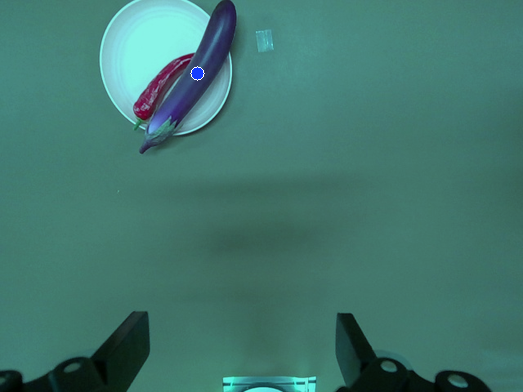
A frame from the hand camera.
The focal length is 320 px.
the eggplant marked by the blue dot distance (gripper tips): 38.0 centimeters.
